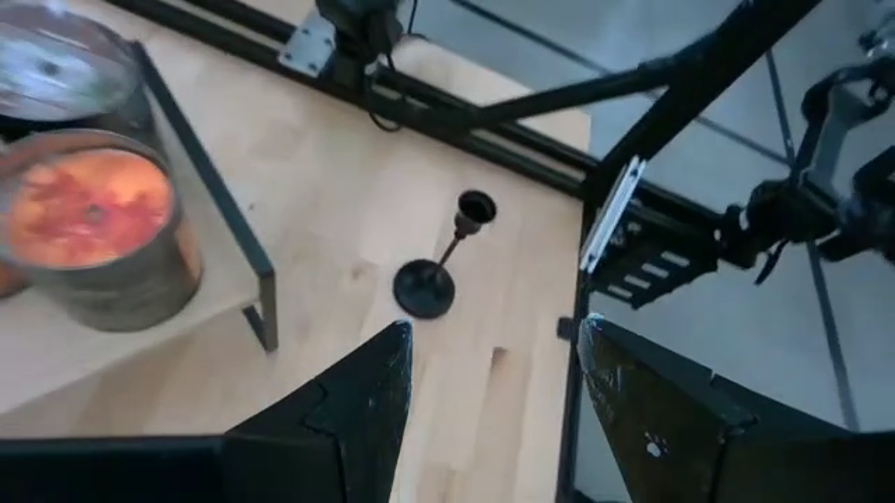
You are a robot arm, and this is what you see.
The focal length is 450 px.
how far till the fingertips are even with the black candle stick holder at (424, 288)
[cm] Something like 34.8 cm.
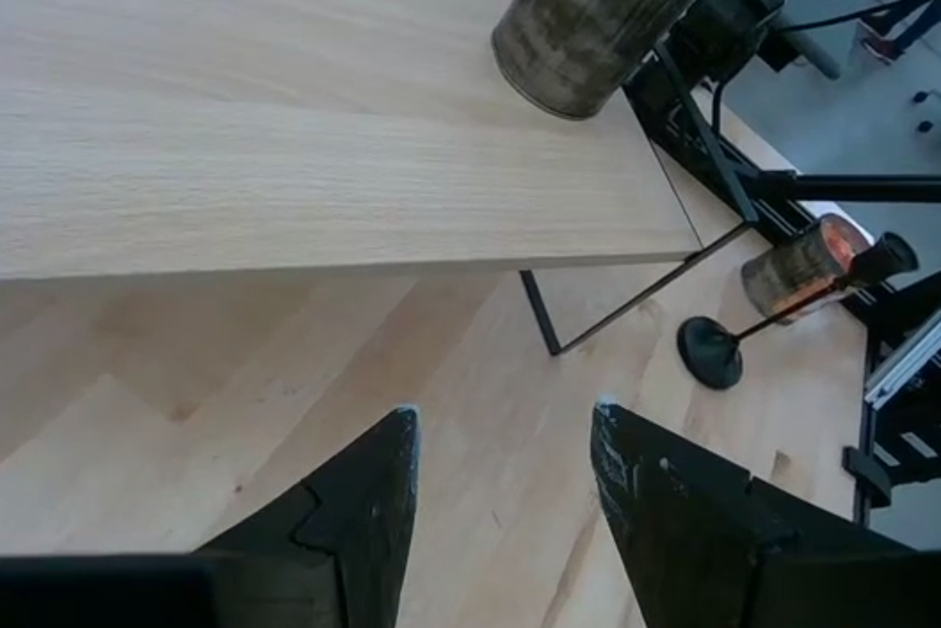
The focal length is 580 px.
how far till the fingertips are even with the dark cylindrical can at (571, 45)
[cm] Something like 21.6 cm.
